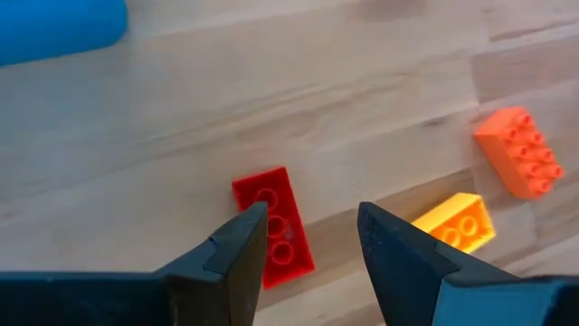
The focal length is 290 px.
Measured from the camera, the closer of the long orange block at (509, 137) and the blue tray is the blue tray.
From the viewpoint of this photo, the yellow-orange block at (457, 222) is 19.9cm away.
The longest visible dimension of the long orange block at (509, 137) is 6.8cm.
